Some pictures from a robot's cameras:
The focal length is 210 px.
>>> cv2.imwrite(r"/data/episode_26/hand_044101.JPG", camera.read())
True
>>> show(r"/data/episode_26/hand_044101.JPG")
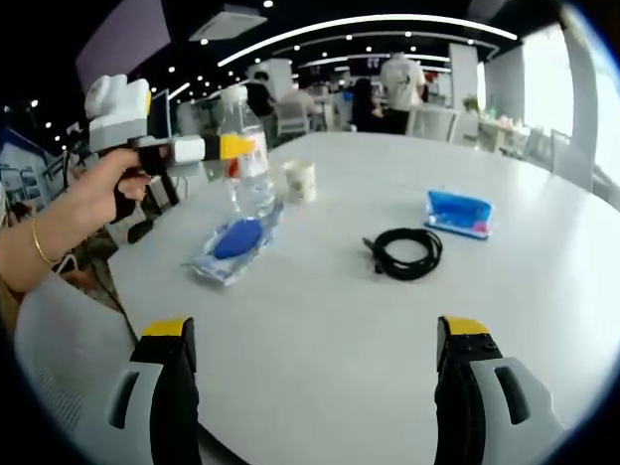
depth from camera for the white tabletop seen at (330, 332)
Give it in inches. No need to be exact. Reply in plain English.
Close to 8 inches.
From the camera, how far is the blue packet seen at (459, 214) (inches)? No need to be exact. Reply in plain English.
Depth: 12 inches.
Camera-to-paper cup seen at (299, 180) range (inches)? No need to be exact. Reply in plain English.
Approximately 16 inches.
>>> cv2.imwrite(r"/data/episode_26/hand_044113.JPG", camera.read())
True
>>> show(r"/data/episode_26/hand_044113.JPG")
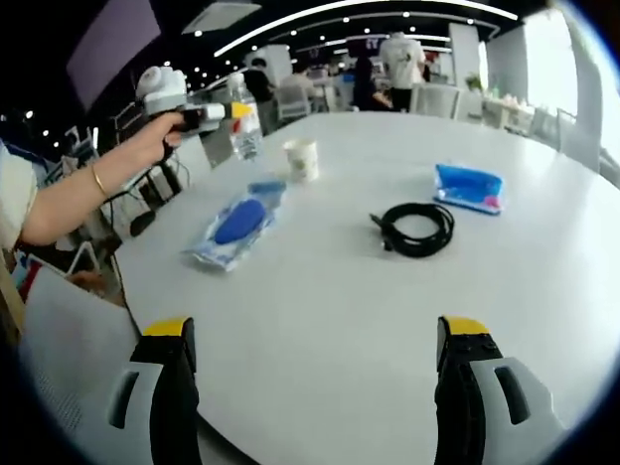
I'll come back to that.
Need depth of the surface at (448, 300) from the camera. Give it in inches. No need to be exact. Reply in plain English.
I'd say 7 inches.
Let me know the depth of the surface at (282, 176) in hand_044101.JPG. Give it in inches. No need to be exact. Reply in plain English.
It's about 23 inches away.
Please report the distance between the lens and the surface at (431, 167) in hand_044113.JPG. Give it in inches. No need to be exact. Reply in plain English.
I'd say 15 inches.
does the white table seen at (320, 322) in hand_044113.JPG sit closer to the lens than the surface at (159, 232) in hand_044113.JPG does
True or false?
True.
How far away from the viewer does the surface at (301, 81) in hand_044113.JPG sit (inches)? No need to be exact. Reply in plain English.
93 inches or so.
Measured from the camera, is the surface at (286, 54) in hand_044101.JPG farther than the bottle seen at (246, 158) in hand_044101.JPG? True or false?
True.
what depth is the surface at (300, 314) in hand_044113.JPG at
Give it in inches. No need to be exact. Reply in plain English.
It's roughly 8 inches from the lens.
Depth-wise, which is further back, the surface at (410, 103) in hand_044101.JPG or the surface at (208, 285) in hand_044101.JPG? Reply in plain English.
It would be the surface at (410, 103) in hand_044101.JPG.
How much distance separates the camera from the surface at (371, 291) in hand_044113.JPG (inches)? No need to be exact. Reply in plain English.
The camera is 8 inches from the surface at (371, 291) in hand_044113.JPG.
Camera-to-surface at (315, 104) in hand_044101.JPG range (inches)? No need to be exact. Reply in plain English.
The surface at (315, 104) in hand_044101.JPG sits about 118 inches away.
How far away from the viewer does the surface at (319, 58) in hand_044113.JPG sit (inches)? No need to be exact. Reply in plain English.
Somewhere near 96 inches.
